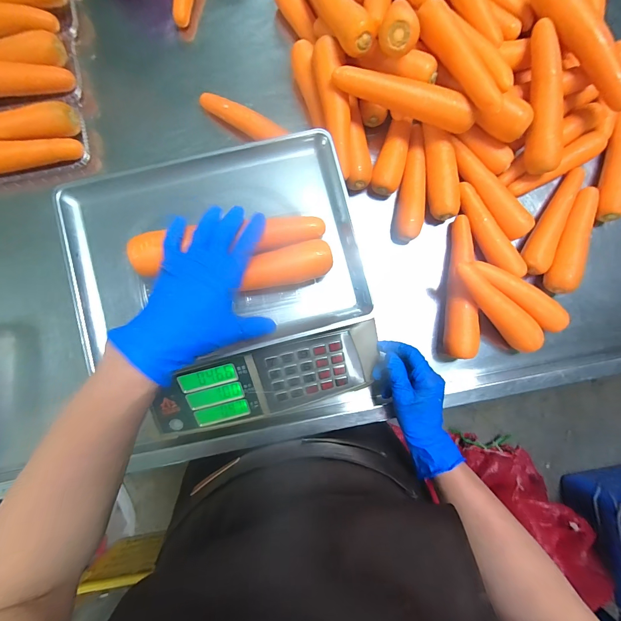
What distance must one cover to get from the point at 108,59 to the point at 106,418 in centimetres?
67.5

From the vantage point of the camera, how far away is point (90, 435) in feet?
0.75

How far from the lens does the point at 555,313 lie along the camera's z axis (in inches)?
17.97

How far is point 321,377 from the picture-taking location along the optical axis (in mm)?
423

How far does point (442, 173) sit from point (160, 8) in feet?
2.04

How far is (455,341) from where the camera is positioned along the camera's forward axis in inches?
17.81

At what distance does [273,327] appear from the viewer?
338 mm

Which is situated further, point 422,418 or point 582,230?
point 582,230

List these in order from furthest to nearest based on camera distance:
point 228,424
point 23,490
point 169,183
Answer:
point 228,424, point 169,183, point 23,490

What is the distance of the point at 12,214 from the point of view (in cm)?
51.0

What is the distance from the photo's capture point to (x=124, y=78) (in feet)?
1.84

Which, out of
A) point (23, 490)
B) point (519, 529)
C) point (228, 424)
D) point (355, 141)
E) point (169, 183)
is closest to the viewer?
point (23, 490)

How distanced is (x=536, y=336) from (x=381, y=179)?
32.6 centimetres

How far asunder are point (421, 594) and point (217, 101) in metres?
0.63

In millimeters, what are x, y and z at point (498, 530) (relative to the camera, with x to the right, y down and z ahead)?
(197, 230, 326)

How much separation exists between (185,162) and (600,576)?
175.7 centimetres

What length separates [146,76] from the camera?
0.56m

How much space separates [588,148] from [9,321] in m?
0.97

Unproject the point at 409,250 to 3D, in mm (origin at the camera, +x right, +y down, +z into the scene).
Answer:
(183, -111, 572)

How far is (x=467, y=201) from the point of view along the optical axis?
48.7cm

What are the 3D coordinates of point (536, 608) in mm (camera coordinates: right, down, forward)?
(205, 270, 282)

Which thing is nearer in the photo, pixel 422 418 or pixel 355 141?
pixel 422 418

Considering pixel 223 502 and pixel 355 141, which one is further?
pixel 355 141
